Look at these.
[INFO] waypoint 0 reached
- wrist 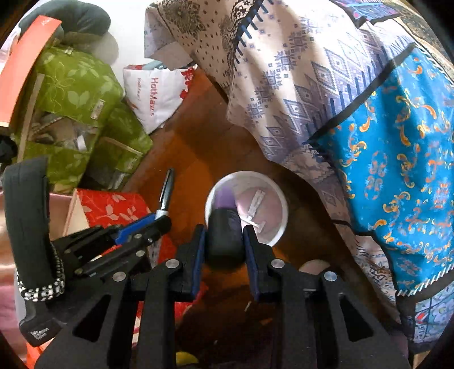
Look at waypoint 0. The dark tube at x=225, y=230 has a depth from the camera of 4.3 inches.
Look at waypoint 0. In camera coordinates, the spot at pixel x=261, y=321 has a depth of 19.4 inches.
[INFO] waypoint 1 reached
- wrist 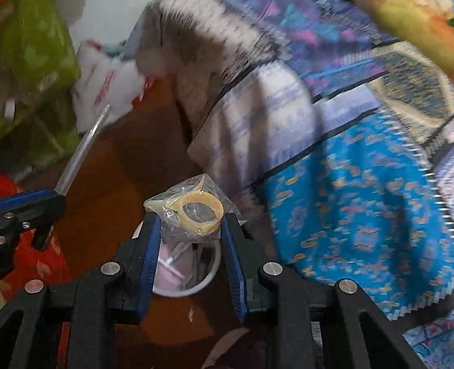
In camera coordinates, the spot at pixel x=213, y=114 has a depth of 12.3 inches.
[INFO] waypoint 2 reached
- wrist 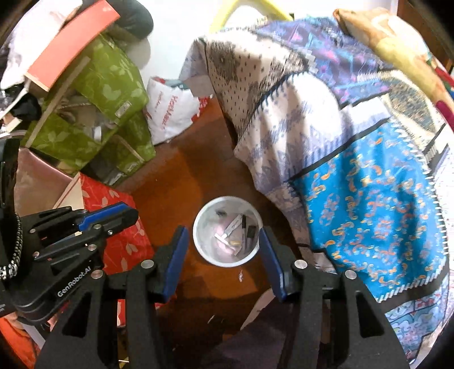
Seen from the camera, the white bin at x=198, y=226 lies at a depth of 18.9 inches.
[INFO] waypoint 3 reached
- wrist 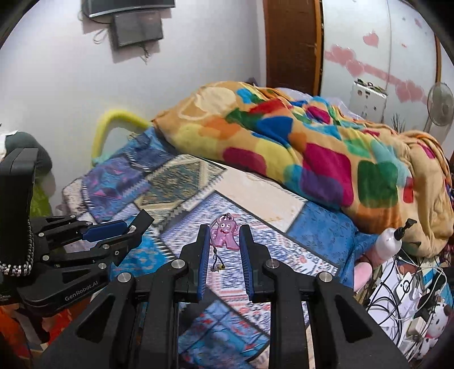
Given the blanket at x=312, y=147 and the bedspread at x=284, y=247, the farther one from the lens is the blanket.
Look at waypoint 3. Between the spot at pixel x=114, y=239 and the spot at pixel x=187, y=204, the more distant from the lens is the spot at pixel x=187, y=204.
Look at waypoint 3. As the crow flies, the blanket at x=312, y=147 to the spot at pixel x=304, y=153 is 1.0 inches.
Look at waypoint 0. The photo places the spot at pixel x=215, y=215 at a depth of 4.7 inches.
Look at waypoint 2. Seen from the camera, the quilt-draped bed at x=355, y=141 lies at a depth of 6.5 inches.
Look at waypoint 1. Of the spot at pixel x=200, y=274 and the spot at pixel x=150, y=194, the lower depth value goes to the spot at pixel x=200, y=274.
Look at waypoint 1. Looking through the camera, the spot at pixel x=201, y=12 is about 12.6 inches away.
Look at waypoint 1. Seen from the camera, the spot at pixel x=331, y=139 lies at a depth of 10.5 inches.
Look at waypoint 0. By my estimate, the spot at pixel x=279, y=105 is 5.8 inches from the camera.
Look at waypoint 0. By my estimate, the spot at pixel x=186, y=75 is 25.4 inches from the camera.
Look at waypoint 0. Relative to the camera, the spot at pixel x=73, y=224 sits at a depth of 17.7 inches.
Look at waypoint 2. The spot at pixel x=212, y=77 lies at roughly 13.8 inches from the camera.
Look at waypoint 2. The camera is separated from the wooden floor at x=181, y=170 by 30.1 inches.
